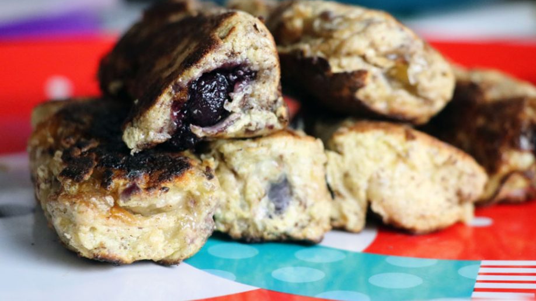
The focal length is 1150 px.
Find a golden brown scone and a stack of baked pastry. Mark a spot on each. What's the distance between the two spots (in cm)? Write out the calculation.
Golden brown scone: pixel (354, 58), depth ≈ 32.5 cm
Stack of baked pastry: pixel (242, 144), depth ≈ 31.9 cm
Offset in the image plane ≈ 4.0 cm
Depth offset = 32.5 - 31.9 = 0.6 cm
Distance = √(offset in the image plane² + depth offset²) = √(4.0² + 0.6²) = 4.0 cm
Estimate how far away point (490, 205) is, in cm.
36.1
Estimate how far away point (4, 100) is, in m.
0.47
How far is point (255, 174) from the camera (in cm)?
32.1
